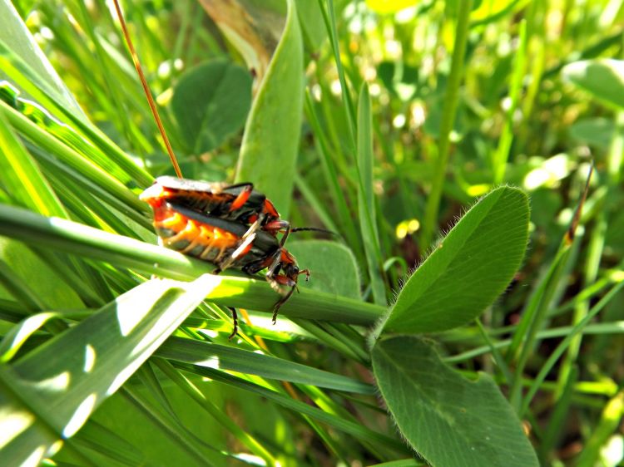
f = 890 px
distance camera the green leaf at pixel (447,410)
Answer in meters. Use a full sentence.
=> In this image, the depth of the green leaf at pixel (447,410) is roughly 0.075m.
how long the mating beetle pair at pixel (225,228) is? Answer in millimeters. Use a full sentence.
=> In real life, the mating beetle pair at pixel (225,228) is about 14mm long.
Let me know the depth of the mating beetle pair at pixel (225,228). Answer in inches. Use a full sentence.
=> The camera is separated from the mating beetle pair at pixel (225,228) by 2.7in.
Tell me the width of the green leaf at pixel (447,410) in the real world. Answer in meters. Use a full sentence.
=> Side to side, the width of the green leaf at pixel (447,410) is about 0.008m.
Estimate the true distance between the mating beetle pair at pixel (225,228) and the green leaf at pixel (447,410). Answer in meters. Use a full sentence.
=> A string stretched from the mating beetle pair at pixel (225,228) to the green leaf at pixel (447,410) would measure 0.025m.
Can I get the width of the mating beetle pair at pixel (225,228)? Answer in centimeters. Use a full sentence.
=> In reality, the mating beetle pair at pixel (225,228) is 0.7cm wide.
